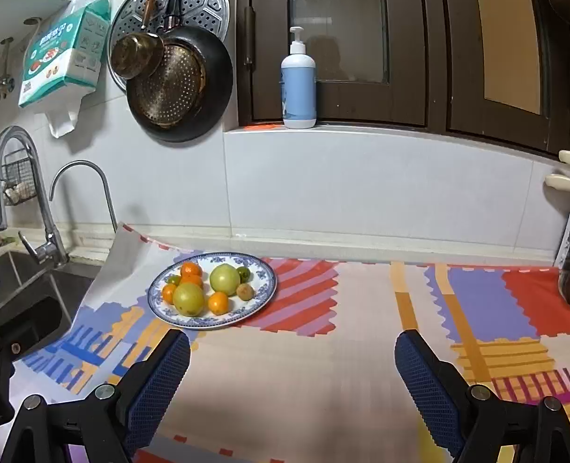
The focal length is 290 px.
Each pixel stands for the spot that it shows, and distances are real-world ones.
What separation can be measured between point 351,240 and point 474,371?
0.314m

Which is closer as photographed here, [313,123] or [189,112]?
[189,112]

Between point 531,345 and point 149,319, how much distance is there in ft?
1.925

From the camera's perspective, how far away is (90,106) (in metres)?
0.509

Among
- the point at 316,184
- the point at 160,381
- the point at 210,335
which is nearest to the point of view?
the point at 160,381

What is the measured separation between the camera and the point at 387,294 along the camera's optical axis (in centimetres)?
44.2

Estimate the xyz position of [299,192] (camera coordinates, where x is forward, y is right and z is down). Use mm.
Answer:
(508, 25, -68)

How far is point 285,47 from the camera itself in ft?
1.532

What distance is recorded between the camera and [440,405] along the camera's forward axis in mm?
65

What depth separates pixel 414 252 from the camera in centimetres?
49.1

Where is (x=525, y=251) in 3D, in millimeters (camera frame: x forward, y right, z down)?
(446, 498, 33)

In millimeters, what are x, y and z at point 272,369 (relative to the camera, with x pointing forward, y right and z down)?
(312, -16, 162)

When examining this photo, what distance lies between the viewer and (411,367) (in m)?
0.090

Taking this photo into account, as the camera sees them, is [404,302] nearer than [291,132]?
Yes

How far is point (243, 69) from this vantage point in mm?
494

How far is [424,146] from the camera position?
428 millimetres

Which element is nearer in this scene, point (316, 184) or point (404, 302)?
point (404, 302)

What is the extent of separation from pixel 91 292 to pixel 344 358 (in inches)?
18.35

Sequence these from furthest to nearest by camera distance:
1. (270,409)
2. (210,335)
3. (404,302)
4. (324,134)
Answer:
1. (324,134)
2. (404,302)
3. (210,335)
4. (270,409)

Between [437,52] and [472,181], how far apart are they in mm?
253

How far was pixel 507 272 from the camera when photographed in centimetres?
44.9

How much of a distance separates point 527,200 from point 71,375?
0.808m

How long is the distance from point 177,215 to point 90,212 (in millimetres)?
288
